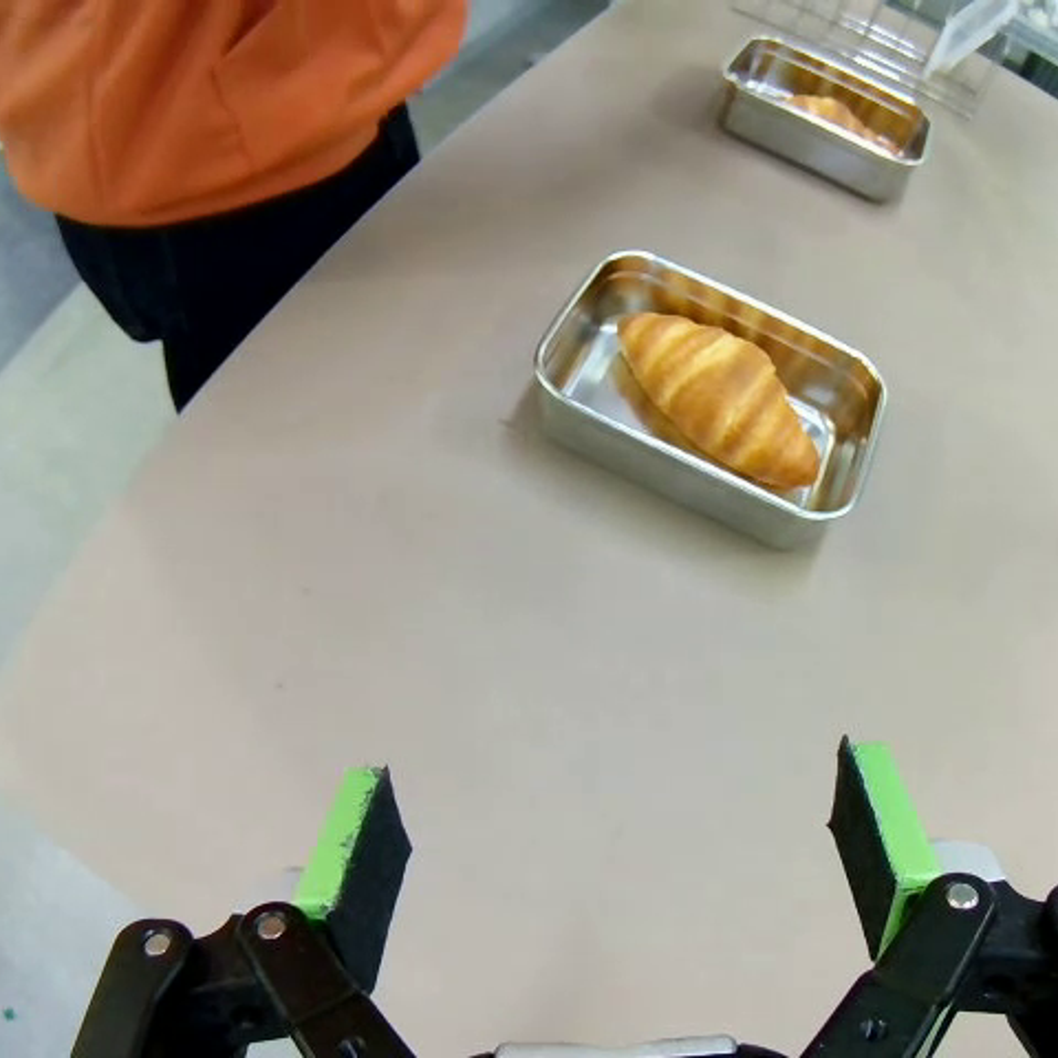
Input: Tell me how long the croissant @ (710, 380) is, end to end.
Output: ~14.2 cm
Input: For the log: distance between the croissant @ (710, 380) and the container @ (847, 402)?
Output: ~10.0 cm
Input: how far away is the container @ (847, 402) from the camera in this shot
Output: ~47.2 cm
